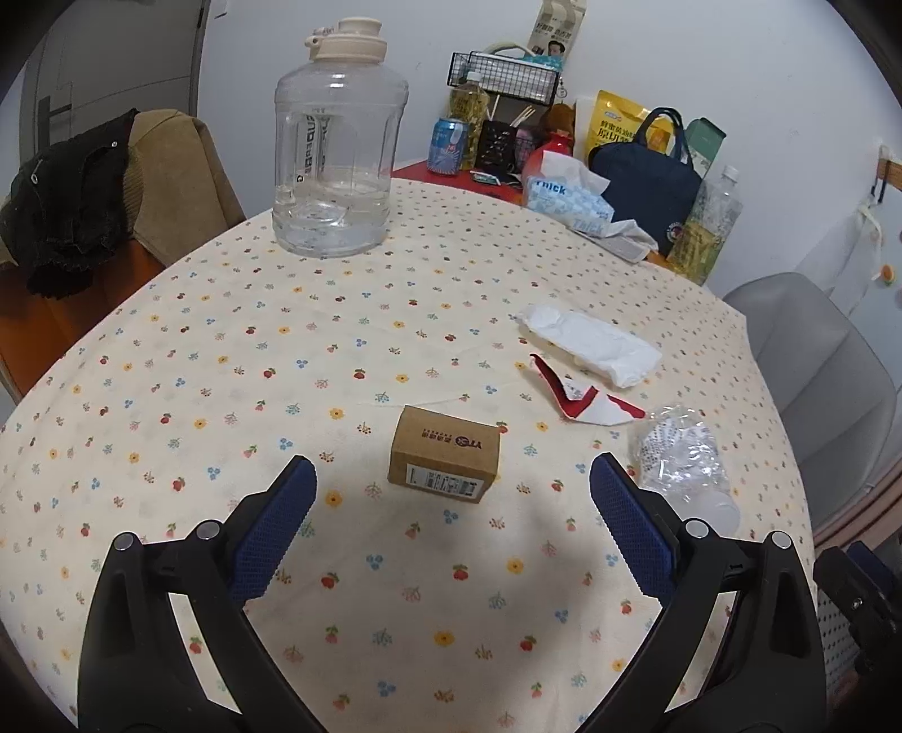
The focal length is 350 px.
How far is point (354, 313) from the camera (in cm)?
24.4
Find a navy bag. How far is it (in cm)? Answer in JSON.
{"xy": [653, 189], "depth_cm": 49.7}
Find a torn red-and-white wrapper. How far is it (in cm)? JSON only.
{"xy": [580, 400], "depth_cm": 20.8}
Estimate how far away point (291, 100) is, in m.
0.196
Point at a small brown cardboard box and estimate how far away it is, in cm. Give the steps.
Location: (440, 454)
Opposite edges: (393, 442), (497, 468)
Size in pixels = √((497 - 393)² + (468 - 442)²) = 107 px
Real size ≈ 4.5 cm
Distance from the camera = focal length · real size / size in pixels = 350 · 4.5 / 107 = 14.7 cm
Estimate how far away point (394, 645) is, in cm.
10.2
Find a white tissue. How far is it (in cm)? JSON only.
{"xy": [606, 349], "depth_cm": 23.6}
